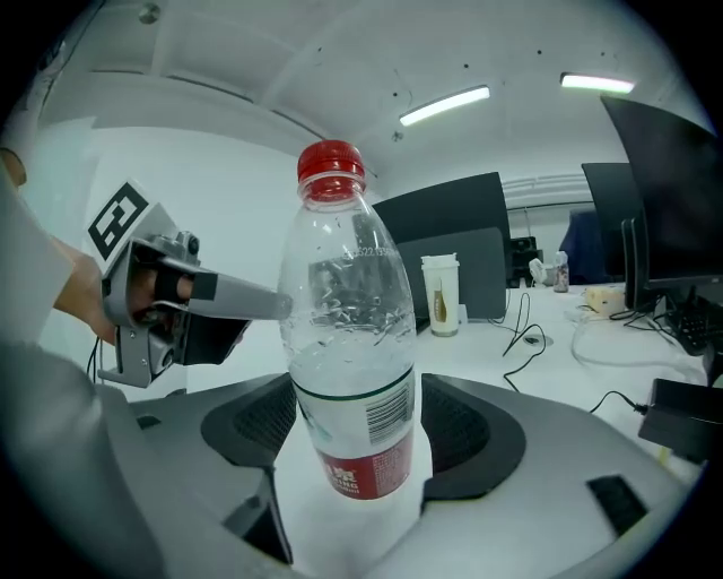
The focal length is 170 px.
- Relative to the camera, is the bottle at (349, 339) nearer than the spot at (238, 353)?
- Yep
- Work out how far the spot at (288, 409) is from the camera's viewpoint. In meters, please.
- It's about 0.076 m away.
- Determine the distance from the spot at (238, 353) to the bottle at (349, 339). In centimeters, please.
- I get 51.9 cm.
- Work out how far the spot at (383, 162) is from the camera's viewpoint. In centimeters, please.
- Maybe 304.1 cm.
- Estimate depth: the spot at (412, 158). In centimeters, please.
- Somewhere near 272.7 cm.
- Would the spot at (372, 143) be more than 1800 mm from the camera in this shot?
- Yep
